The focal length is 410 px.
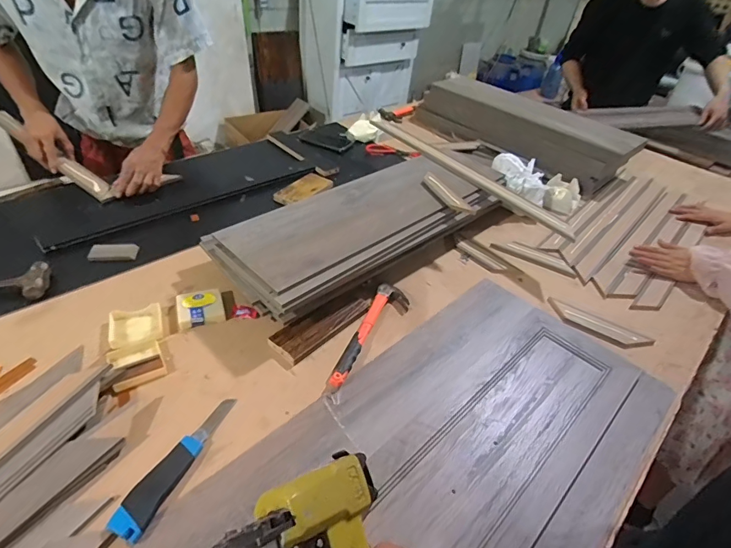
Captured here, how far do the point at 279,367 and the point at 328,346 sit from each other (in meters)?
0.088

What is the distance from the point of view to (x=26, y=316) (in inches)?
25.82

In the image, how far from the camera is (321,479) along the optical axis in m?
0.293

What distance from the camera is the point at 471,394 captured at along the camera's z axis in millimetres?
624

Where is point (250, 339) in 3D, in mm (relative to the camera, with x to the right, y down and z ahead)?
(-190, 107, 681)

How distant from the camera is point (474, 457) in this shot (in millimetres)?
548

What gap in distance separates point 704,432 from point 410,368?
93.6 cm

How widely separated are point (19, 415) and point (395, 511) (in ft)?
1.547

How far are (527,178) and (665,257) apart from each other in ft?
1.152

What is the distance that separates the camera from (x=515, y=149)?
1.298 m

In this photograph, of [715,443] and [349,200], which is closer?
[349,200]

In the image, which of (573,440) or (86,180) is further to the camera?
(86,180)

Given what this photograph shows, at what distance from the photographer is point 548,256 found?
0.944 metres

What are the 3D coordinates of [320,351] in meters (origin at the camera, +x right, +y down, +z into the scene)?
(-0.075, 0.128, 0.682)

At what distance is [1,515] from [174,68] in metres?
0.999

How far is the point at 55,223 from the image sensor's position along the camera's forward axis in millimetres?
879

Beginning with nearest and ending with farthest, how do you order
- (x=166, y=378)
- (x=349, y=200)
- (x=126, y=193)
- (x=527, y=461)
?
(x=527, y=461)
(x=166, y=378)
(x=349, y=200)
(x=126, y=193)

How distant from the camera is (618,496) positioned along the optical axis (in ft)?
1.759

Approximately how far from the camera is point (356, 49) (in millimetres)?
2371

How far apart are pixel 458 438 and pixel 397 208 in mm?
456

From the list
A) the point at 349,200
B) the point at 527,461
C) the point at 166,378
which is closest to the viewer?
the point at 527,461

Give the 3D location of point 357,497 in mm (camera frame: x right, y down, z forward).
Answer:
(-6, 170, 314)

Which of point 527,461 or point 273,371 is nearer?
point 527,461
